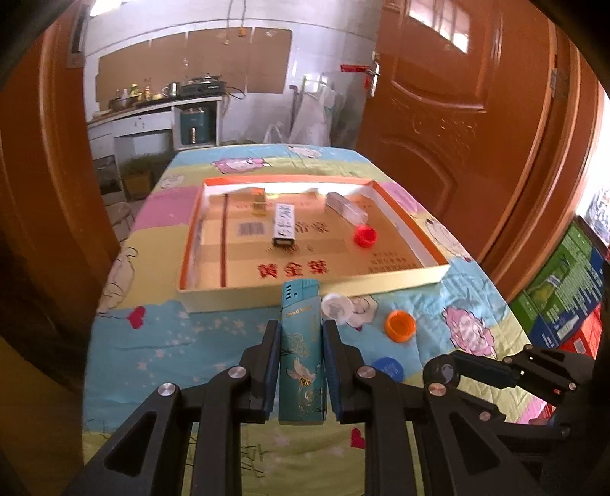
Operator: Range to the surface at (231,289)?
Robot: ~187 millimeters.
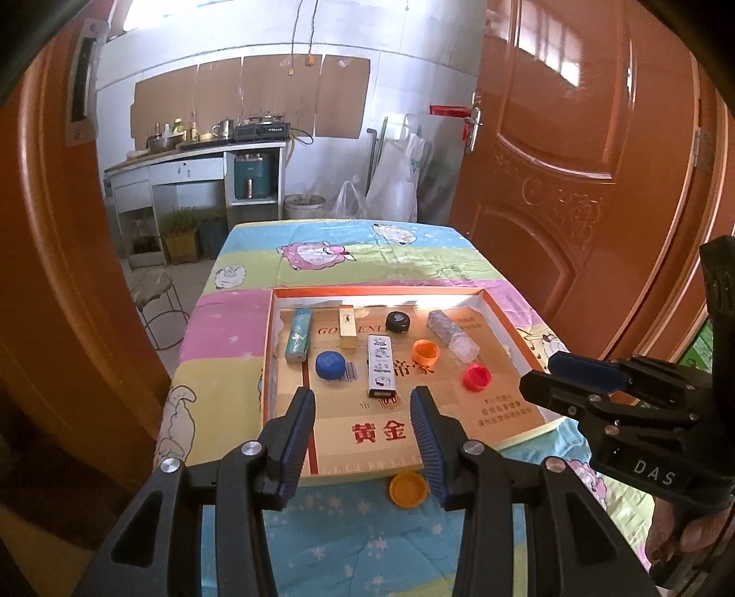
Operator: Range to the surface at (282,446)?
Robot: ~79 millimeters.
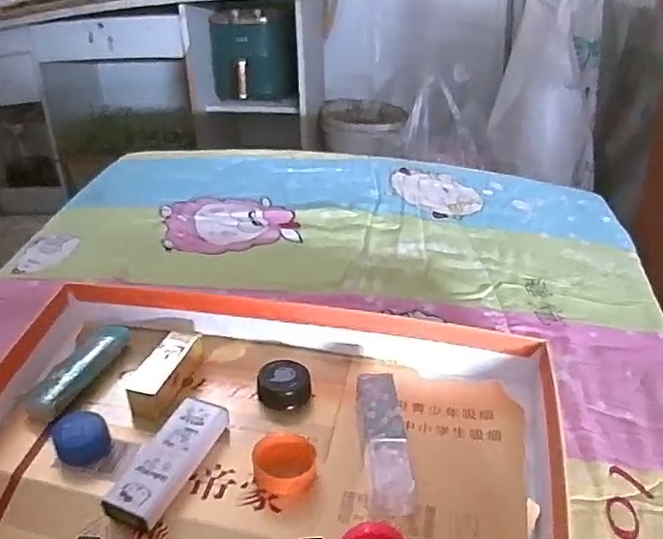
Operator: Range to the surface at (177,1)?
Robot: ~1502 millimeters.
